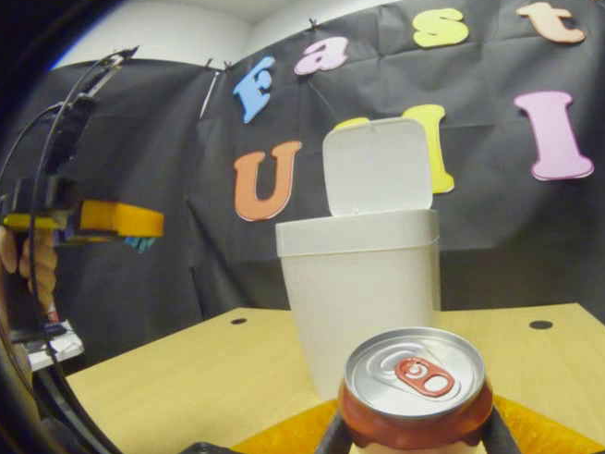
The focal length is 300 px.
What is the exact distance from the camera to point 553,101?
503 millimetres

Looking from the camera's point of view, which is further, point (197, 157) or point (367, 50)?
point (197, 157)

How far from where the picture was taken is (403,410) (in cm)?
7.7

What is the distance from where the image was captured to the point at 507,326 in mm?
481

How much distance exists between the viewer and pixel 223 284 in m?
1.164

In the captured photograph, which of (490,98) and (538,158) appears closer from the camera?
(538,158)

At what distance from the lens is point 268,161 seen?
108.0cm

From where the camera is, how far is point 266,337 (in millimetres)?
714

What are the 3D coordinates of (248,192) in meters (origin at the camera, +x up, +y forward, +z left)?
(0.147, 1.113, 0.211)

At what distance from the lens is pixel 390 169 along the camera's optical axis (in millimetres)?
483

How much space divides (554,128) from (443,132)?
0.995 feet

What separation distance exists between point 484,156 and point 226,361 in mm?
837

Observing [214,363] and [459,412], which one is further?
[214,363]

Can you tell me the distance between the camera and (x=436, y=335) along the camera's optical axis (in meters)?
0.105

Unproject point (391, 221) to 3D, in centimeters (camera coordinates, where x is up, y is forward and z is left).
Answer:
(0.7, 30.5, -9.4)

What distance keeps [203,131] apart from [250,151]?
37.1 cm

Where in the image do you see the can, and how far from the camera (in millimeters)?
[416,408], 76 millimeters

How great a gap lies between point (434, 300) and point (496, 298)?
43.0 cm
